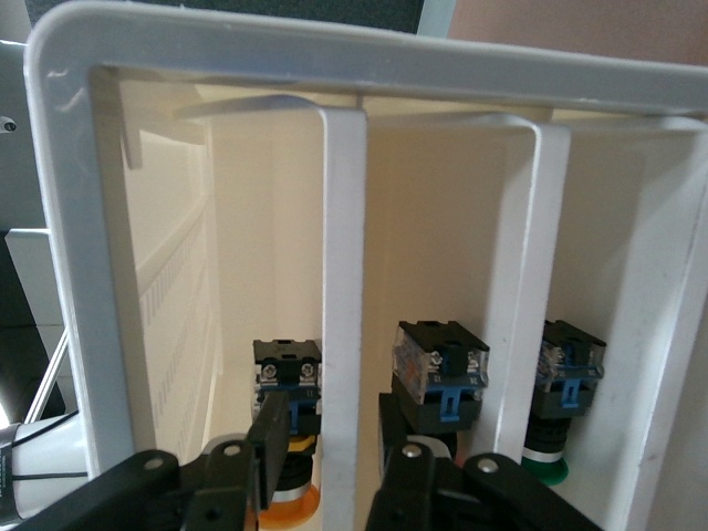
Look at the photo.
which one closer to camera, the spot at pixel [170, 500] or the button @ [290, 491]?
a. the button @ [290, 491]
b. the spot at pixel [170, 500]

b.

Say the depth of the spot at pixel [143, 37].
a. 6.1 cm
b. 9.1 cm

b.

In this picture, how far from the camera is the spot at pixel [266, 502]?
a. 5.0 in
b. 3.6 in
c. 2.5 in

a.

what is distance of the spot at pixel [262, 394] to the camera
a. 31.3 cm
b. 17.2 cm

b.

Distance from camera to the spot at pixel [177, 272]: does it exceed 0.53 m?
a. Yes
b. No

b.

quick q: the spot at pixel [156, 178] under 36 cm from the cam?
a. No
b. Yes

b.

